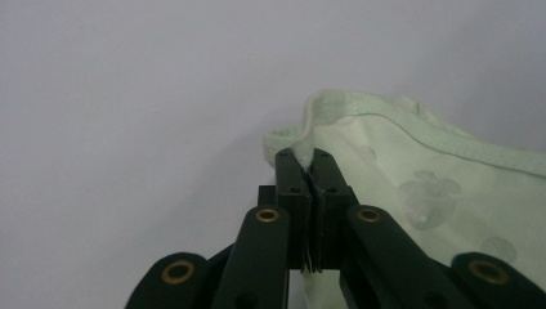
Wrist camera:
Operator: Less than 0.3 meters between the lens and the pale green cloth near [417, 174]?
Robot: yes
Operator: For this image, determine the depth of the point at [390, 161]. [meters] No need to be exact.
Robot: 0.15 meters
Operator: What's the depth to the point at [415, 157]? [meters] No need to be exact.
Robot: 0.15 meters
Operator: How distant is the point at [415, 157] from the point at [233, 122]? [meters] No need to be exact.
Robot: 0.11 meters
